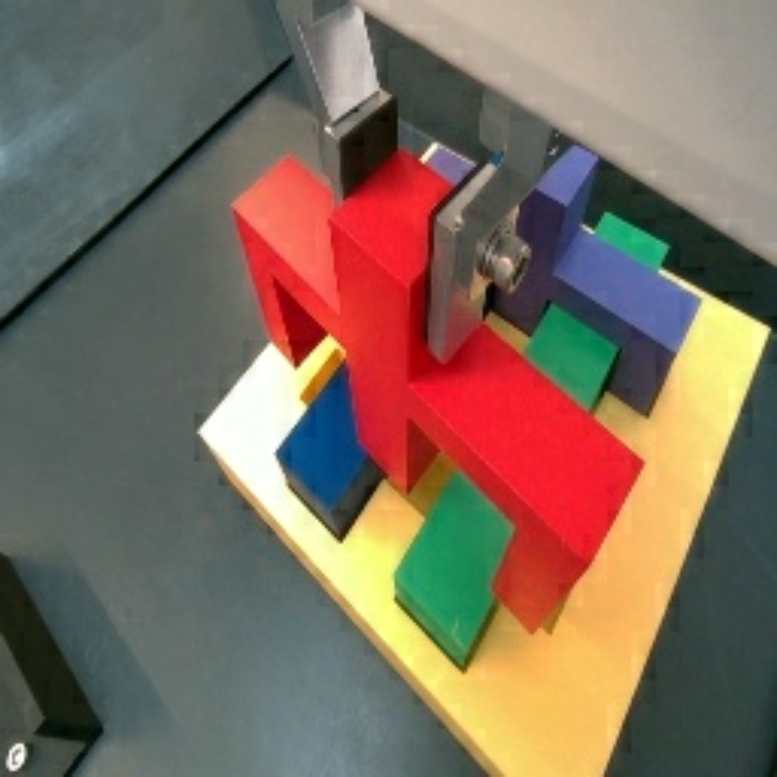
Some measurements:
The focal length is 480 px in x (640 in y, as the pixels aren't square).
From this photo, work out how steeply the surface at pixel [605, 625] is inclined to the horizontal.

1 deg

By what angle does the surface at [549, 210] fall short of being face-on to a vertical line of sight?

87 deg

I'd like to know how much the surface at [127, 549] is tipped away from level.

0 deg

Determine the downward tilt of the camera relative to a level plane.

58 deg

